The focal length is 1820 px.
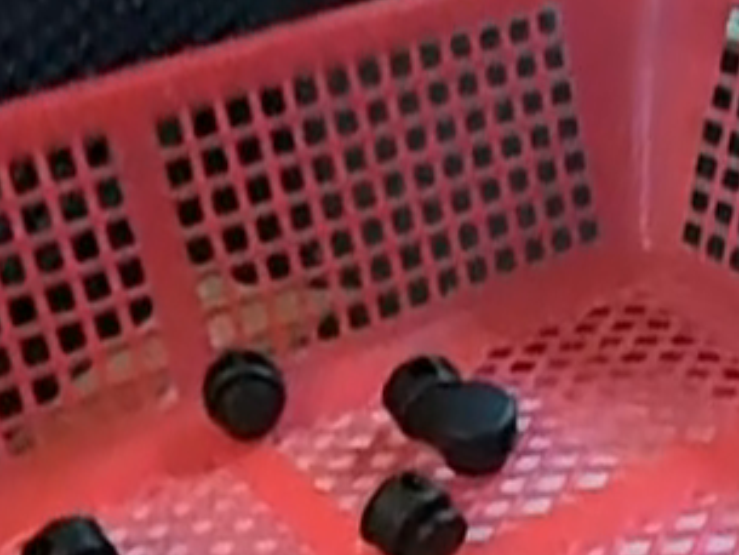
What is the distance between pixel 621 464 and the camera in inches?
14.58

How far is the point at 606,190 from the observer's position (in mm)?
442

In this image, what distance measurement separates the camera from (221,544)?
363 millimetres

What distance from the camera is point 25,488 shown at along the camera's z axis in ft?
1.248

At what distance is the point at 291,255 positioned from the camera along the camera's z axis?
0.408 m

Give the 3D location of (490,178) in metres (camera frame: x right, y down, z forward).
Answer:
(0.029, -0.024, 0.430)

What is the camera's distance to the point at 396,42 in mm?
414

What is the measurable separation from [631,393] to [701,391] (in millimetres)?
15

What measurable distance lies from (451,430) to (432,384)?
0.040 feet

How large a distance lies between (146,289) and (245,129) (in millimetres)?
40

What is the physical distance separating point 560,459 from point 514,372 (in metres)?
0.040

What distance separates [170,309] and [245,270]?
1.9cm

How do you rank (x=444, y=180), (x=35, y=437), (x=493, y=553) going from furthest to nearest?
(x=444, y=180) > (x=35, y=437) > (x=493, y=553)

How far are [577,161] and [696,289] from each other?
0.043m

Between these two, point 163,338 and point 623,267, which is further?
point 623,267

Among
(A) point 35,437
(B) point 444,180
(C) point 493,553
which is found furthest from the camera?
(B) point 444,180

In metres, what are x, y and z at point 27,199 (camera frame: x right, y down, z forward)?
(-0.069, -0.016, 0.379)

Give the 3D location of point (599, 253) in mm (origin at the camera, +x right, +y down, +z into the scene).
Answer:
(56, -6, 442)

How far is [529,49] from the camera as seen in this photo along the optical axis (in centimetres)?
42.5

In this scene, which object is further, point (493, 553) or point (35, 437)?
point (35, 437)

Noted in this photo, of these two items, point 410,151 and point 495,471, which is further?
point 410,151

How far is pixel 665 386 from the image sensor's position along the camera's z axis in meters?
0.394

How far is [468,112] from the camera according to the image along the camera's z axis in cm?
42.5
